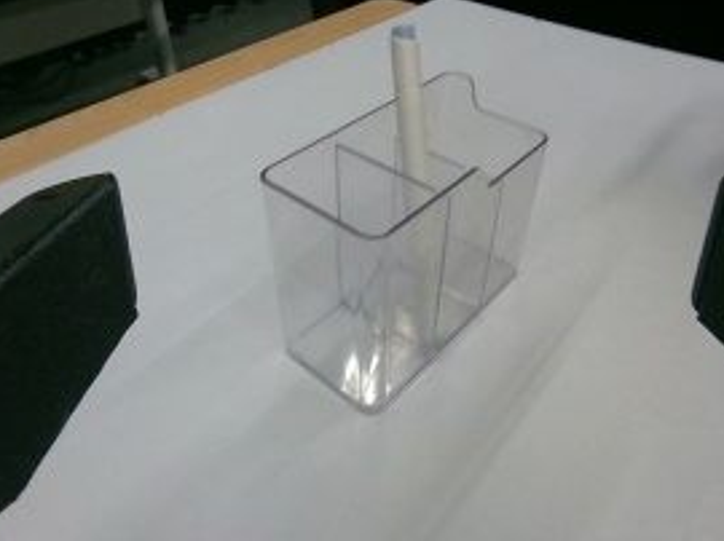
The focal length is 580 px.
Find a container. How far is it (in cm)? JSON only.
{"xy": [406, 261], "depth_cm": 21.1}
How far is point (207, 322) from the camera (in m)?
0.302
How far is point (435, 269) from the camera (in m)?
0.232
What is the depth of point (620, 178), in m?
0.401
